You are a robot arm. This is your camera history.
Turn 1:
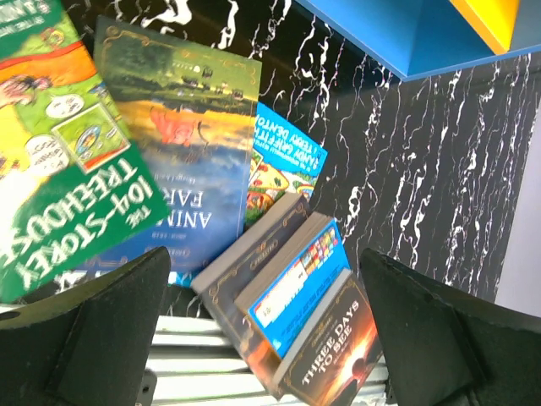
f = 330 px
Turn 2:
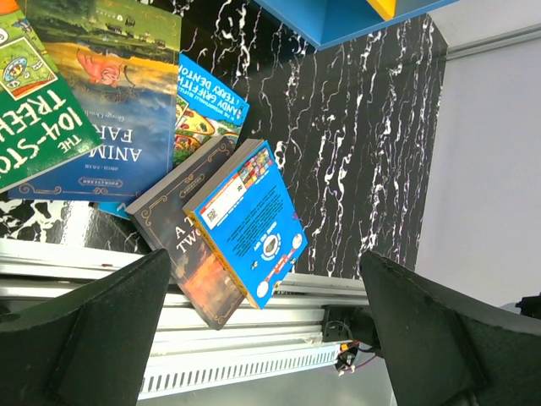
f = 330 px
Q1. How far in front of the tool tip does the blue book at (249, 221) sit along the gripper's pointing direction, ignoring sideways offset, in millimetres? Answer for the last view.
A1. The fingertips would come level with the blue book at (249, 221) after a forward move of 170 mm.

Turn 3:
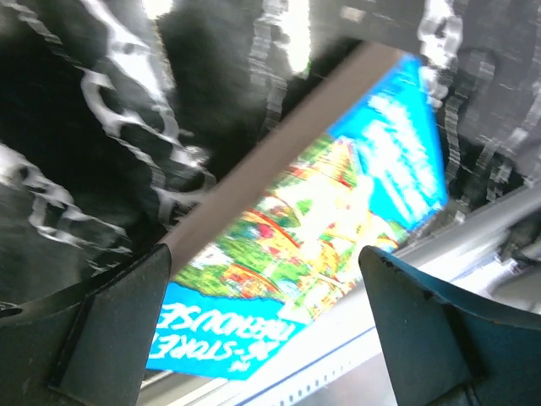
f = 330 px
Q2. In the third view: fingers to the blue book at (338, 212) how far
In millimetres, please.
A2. Straight-line range from the fingertips to the blue book at (338, 212): 53 mm.

